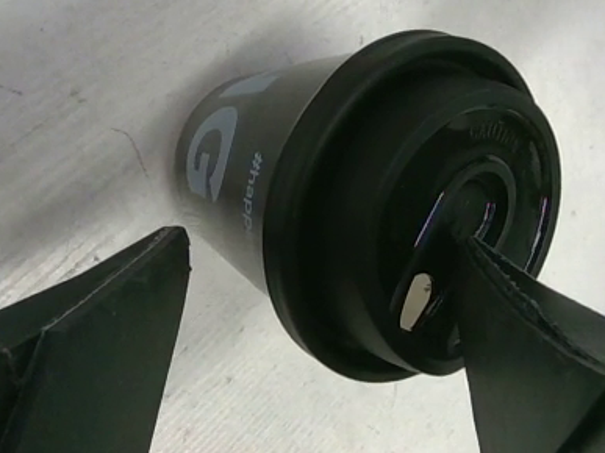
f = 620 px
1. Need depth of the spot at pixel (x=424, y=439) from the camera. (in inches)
12.8 in.
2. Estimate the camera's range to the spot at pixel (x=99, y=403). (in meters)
0.103 m.
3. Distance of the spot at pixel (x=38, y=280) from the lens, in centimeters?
19.9 cm.
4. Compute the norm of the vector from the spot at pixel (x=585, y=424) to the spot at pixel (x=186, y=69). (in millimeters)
176 mm.
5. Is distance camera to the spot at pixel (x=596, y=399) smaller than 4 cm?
No.
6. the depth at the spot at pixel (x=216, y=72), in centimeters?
21.7 cm.
